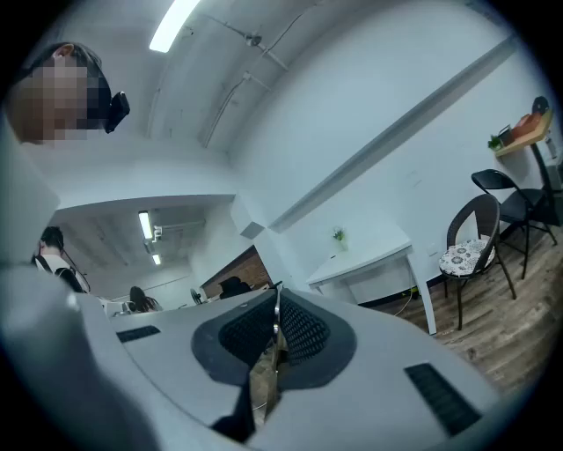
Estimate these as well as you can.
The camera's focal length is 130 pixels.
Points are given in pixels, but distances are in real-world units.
The spot at column 252, row 139 to the spot at column 206, row 119, how far? Answer in a sentence.
Answer:
They're about 0.89 metres apart.
Roughly how far is the spot at column 330, row 107 from the spot at column 386, row 133 in the actual scene? Tell me briefly.
Answer:
Just about 0.62 metres.
Estimate depth: the spot at column 330, row 107. Answer in a sentence.
Answer:
The depth is 1.04 metres.
farther from camera: the spot at column 206, row 119 or the spot at column 386, row 133? Answer in a sentence.
Answer:
The spot at column 206, row 119 is further away.
Verify: the spot at column 196, row 281 has smaller depth from the camera than the spot at column 171, row 290.
Answer:
No
What is the direct line distance between the spot at column 171, row 290 and the spot at column 196, row 281? Tell me briefly.
Answer:
Straight line: 1.42 metres.
What's the depth to the spot at column 252, row 139? Answer in a sentence.
Answer:
It's about 1.80 metres away.
